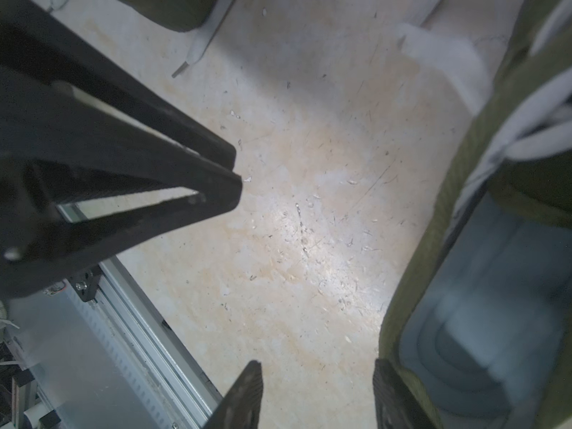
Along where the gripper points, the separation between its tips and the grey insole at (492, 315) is 34 mm.
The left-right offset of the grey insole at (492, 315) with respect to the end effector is 93 mm right.
